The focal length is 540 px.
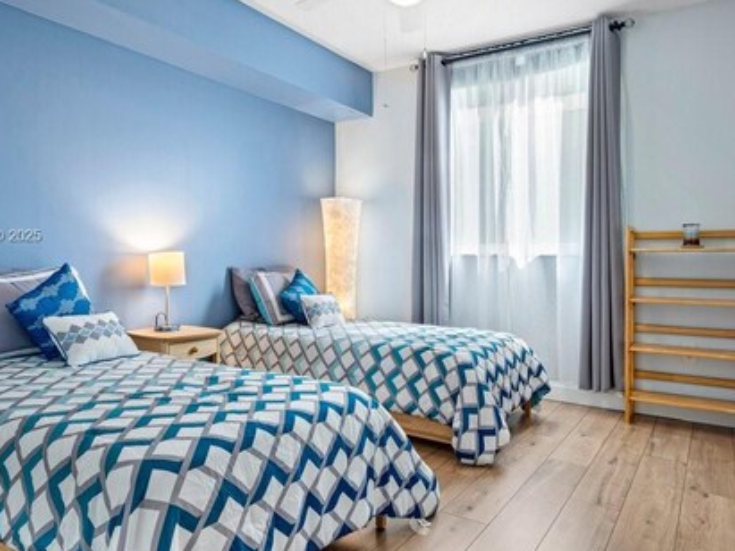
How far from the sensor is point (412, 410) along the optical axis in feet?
10.3

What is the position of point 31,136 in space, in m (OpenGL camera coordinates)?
(-1.88, 0.79, -3.09)

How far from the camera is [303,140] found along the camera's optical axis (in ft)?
16.2

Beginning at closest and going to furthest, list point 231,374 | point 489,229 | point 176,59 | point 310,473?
point 310,473, point 231,374, point 176,59, point 489,229

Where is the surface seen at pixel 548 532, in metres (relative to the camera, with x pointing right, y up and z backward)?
(0.73, -1.02, -2.23)

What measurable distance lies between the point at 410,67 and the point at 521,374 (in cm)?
283

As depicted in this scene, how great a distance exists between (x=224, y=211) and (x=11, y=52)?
5.51 ft

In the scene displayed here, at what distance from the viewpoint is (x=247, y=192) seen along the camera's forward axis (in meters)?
4.44

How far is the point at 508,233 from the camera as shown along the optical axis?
4.22 meters

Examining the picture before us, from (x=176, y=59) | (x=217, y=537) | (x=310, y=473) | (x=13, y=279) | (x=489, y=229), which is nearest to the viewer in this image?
(x=217, y=537)

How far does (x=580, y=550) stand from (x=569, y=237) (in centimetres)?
241

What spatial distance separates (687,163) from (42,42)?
4.06 m

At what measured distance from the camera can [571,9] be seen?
357 centimetres

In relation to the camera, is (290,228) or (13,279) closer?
(13,279)

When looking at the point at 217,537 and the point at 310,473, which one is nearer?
the point at 217,537

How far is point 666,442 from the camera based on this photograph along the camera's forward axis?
3.22 m

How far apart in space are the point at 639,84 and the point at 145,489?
12.4 ft

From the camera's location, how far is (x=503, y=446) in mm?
3056

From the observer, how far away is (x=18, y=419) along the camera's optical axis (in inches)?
73.5

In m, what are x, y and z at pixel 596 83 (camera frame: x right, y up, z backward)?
(1.61, 1.36, -3.67)

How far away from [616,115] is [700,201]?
2.63 feet

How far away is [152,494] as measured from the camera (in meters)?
1.49

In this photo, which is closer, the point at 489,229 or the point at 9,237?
the point at 9,237
